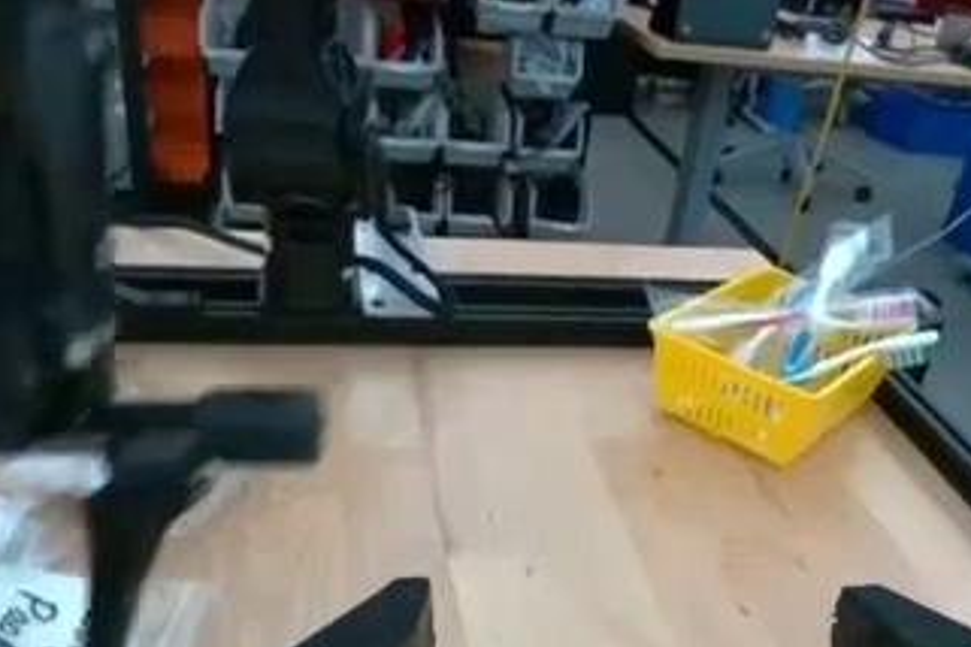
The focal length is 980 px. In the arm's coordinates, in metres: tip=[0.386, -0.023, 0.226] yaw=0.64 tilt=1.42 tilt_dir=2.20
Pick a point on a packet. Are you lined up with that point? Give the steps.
Packet: at (13, 627)
Going straight down, the gripper lands: below the image
Error right in the image ≈ -0.191 m
Error up in the image ≈ 0.201 m
Image right, in the arm's axes = (cos(yaw), sin(yaw)) = (cos(0.64), sin(0.64)) = (0.802, 0.597)
Image up, in the arm's axes = (-sin(yaw), cos(yaw)) = (-0.597, 0.802)
Move = error right × image right + error up × image up = -0.191 × (0.802, 0.597) + 0.201 × (-0.597, 0.802) = (-0.273, 0.047) m
New position = tip + move = (0.386, -0.023) + (-0.273, 0.047) = (0.113, 0.024) m
Distance to move = √((-0.273)² + 0.047²) = 0.277 m
Lined up (within 0.02 m)? 0.277 ≥ 0.02, so no
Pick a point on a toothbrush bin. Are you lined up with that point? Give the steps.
Toothbrush bin: at (784, 388)
Going straight down, the gripper lands: below the image
Error right in the image ≈ 0.141 m
Error up in the image ≈ 0.396 m
Image right, in the arm's axes = (cos(yaw), sin(yaw)) = (cos(0.64), sin(0.64)) = (0.802, 0.597)
Image up, in the arm's axes = (-sin(yaw), cos(yaw)) = (-0.597, 0.802)
Move = error right × image right + error up × image up = 0.141 × (0.802, 0.597) + 0.396 × (-0.597, 0.802) = (-0.123, 0.402) m
New position = tip + move = (0.386, -0.023) + (-0.123, 0.402) = (0.263, 0.379) m
Distance to move = √((-0.123)² + 0.402²) = 0.420 m
Lined up (within 0.02 m)? 0.420 ≥ 0.02, so no
